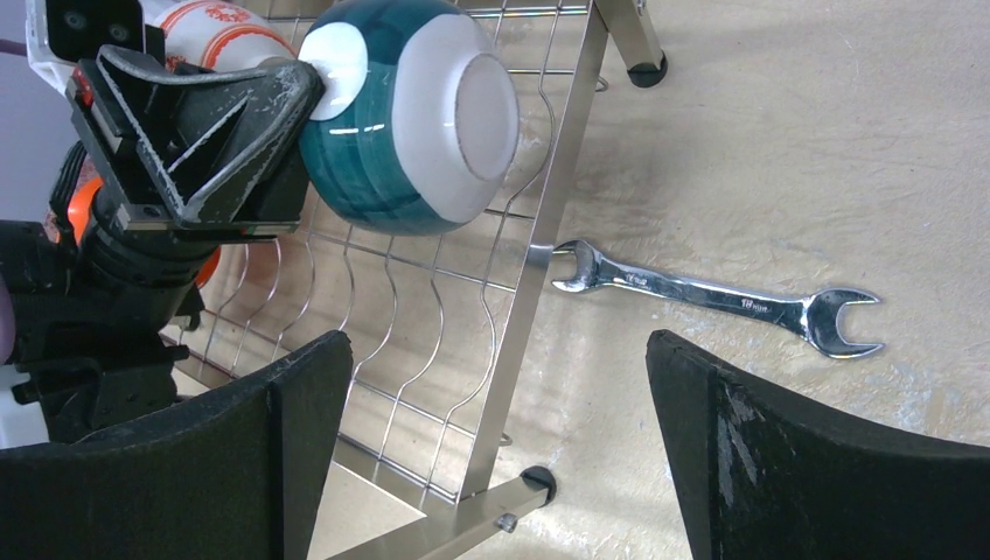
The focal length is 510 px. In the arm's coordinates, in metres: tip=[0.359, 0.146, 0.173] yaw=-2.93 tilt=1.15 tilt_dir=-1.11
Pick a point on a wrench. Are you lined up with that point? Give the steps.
Wrench: pixel (806, 315)
Spot straight below the gripper: (638, 362)
Error right in the image ≈ 0.085 m
Error up in the image ≈ 0.021 m
Image right, in the arm's axes = (cos(yaw), sin(yaw)) = (cos(-2.93), sin(-2.93)) = (-0.978, -0.210)
Image up, in the arm's axes = (-sin(yaw), cos(yaw)) = (0.210, -0.978)
Move = error right · image right + error up · image up = 0.085 · (-0.978, -0.210) + 0.021 · (0.210, -0.978) = (-0.079, -0.038) m
Goal = tip + move = (0.359, 0.146) + (-0.079, -0.038) = (0.280, 0.108) m
Length of the move = √((-0.079)² + (-0.038)²) = 0.088 m
Lined up (within 0.02 m)? 0.088 ≥ 0.02, so no
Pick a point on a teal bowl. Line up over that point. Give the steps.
Teal bowl: pixel (410, 133)
Spot straight below the gripper: (638, 362)
Error right in the image ≈ -0.046 m
Error up in the image ≈ 0.084 m
Image right, in the arm's axes = (cos(yaw), sin(yaw)) = (cos(-2.93), sin(-2.93)) = (-0.978, -0.210)
Image up, in the arm's axes = (-sin(yaw), cos(yaw)) = (0.210, -0.978)
Move = error right · image right + error up · image up = -0.046 · (-0.978, -0.210) + 0.084 · (0.210, -0.978) = (0.063, -0.072) m
Goal = tip + move = (0.359, 0.146) + (0.063, -0.072) = (0.422, 0.074) m
Length of the move = √(0.063² + (-0.072)²) = 0.096 m
Lined up before the move (within 0.02 m)? 0.096 ≥ 0.02, so no
